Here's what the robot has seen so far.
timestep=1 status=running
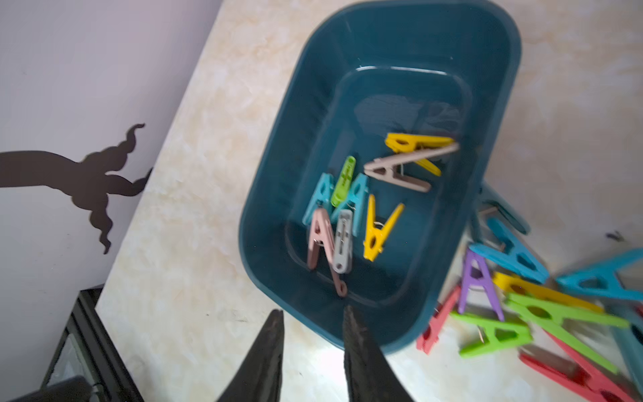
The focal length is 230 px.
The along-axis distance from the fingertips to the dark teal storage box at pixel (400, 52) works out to 188 millimeters.
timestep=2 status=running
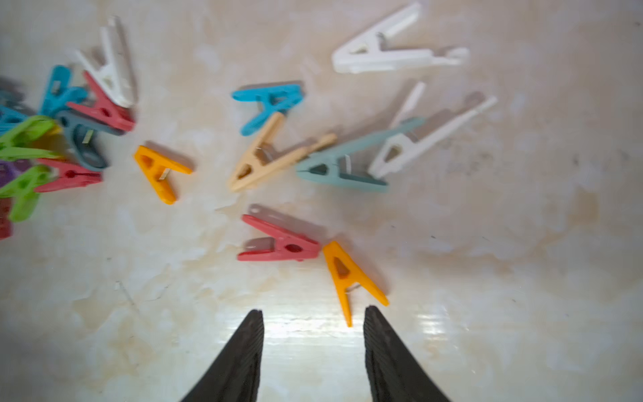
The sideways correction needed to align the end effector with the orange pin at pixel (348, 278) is 20 millimeters right.
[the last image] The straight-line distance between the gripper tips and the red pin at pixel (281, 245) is 63 millimeters.
